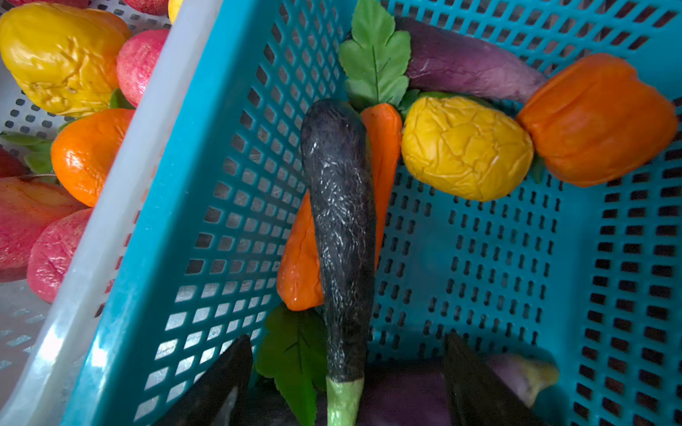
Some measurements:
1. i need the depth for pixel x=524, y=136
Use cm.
Around 14.8 cm.
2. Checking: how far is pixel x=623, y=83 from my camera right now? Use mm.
Around 127 mm.
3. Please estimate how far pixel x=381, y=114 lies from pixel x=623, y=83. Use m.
Around 0.124 m.
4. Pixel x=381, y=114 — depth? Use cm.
Around 16.2 cm.
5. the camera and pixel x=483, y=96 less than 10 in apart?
Yes.
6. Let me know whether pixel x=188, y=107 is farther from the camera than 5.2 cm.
Yes.
